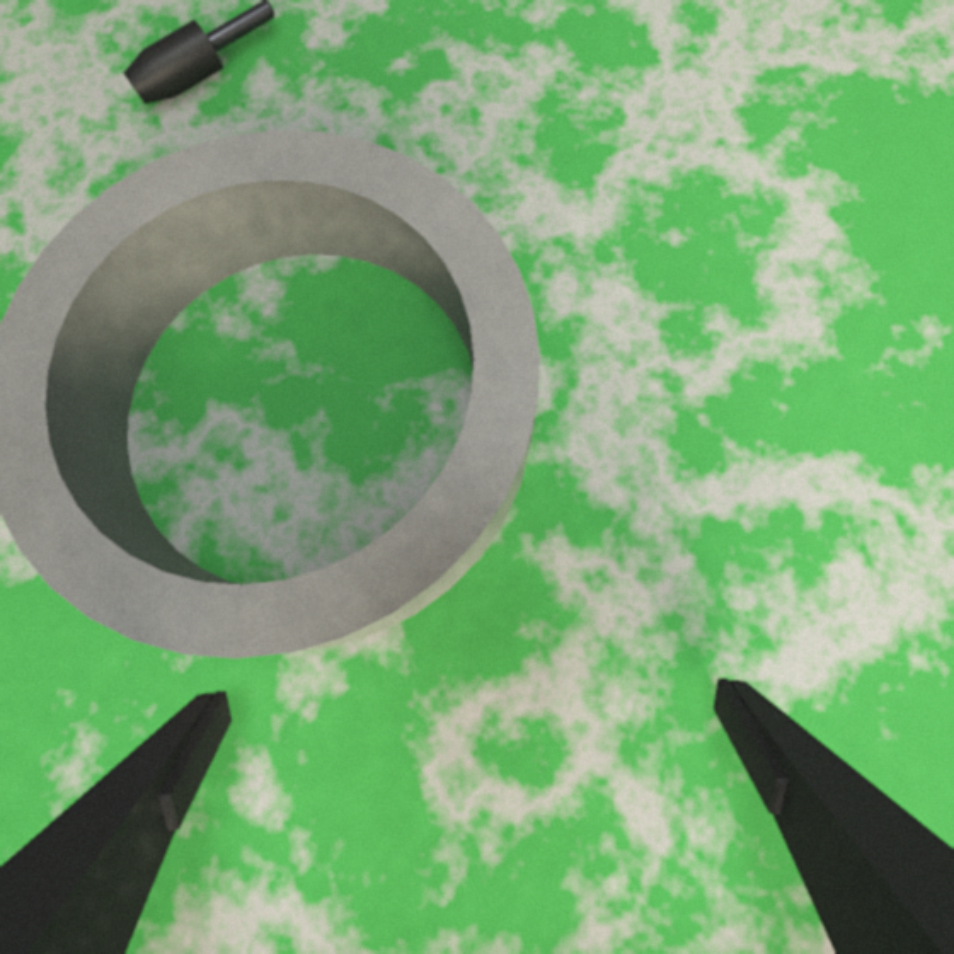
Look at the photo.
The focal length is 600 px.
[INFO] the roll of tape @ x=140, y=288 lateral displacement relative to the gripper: 67 millimetres left
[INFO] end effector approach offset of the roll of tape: 44 millimetres
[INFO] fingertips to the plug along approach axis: 84 millimetres
